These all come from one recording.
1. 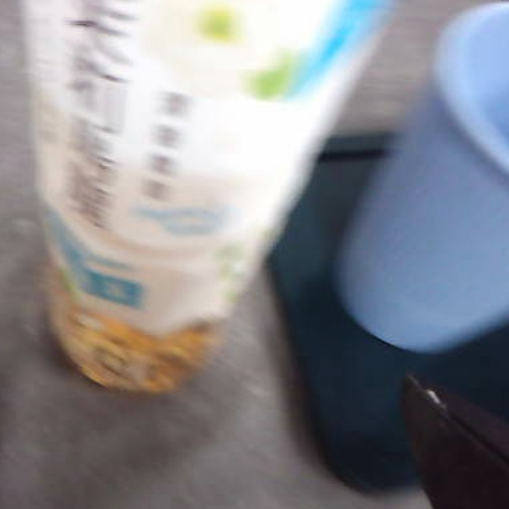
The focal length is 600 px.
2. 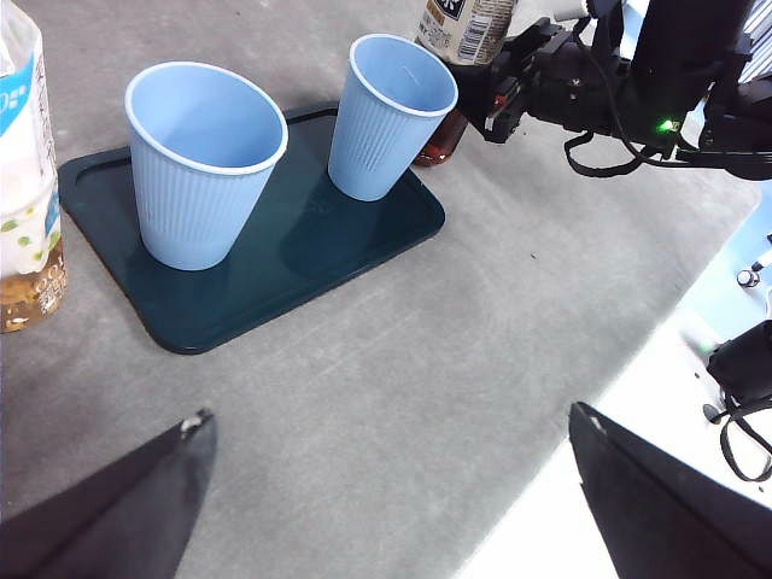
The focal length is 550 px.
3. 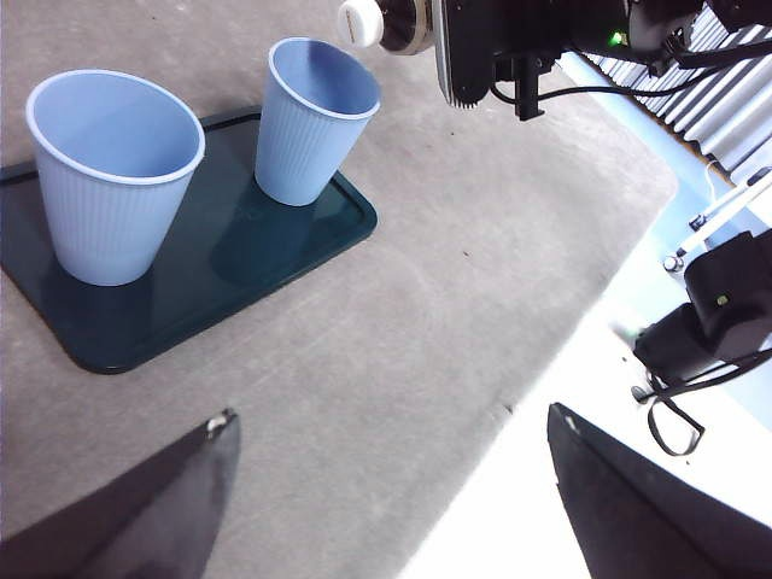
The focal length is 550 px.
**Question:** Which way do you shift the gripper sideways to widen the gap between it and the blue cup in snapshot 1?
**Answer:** left

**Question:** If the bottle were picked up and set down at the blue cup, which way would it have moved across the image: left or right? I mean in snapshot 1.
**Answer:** right

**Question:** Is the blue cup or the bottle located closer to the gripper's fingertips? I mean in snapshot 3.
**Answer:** blue cup

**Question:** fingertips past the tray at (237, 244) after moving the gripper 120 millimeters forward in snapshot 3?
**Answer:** No

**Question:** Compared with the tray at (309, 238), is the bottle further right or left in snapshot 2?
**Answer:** left

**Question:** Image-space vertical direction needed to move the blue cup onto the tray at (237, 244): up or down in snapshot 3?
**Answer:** down

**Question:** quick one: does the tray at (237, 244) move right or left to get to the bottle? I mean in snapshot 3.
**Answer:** right

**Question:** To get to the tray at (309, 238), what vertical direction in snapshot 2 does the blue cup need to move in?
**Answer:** down

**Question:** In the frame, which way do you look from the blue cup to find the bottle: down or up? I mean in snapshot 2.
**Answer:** down

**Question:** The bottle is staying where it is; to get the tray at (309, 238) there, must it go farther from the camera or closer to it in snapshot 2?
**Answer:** closer

